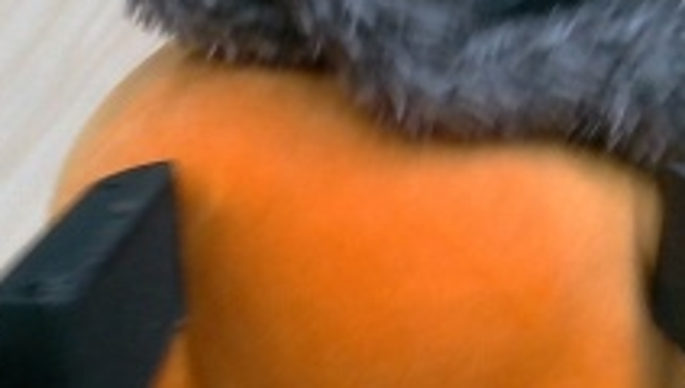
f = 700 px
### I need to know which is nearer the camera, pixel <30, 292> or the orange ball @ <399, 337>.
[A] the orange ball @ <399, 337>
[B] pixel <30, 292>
[B] pixel <30, 292>

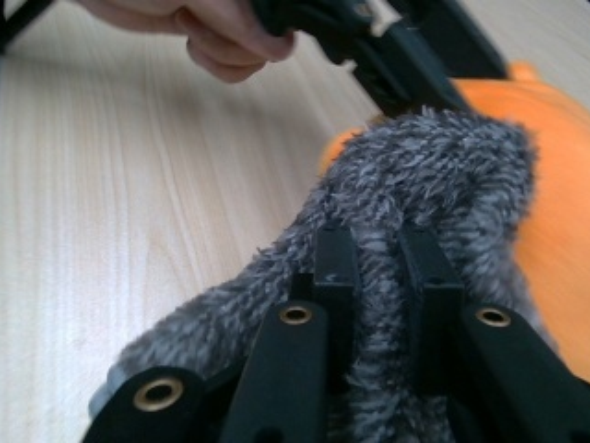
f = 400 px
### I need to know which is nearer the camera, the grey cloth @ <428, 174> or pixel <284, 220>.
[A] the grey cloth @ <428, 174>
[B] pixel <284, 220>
[A] the grey cloth @ <428, 174>

